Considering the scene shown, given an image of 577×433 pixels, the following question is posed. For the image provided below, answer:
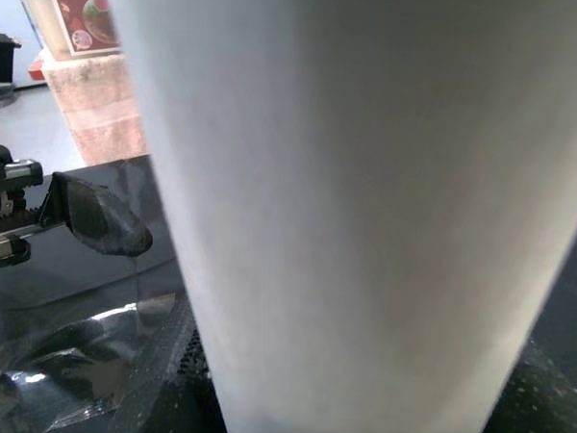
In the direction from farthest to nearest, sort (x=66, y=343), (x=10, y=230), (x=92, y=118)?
(x=92, y=118) > (x=66, y=343) > (x=10, y=230)

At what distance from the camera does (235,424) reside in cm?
6.6

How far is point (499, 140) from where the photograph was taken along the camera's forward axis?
0.125ft

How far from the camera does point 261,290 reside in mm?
51

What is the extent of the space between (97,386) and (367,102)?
234mm

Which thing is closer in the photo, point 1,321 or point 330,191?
point 330,191

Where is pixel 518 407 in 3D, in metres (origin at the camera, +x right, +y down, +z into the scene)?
(0.037, 0.031, 0.062)

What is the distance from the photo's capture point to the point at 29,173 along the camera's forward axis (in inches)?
7.00

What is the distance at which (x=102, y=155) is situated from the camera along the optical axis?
27.07 inches

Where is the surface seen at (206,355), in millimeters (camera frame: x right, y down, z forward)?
(-14, 23, 65)

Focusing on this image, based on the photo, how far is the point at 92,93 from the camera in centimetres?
63.1

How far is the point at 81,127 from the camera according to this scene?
0.652m

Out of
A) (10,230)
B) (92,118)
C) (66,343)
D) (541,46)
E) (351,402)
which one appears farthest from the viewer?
(92,118)

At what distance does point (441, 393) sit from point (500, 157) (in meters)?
0.037

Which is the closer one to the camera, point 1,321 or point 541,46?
point 541,46

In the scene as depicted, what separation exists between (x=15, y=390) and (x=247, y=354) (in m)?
0.225

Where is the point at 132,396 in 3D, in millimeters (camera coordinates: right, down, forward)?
(-25, 28, 62)

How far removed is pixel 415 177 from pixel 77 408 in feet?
0.756

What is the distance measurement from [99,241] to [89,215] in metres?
0.016

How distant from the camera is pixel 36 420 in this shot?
7.91 inches

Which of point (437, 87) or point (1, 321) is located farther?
point (1, 321)

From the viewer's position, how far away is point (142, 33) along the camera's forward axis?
0.042 meters

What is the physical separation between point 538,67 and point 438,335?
3.3 centimetres
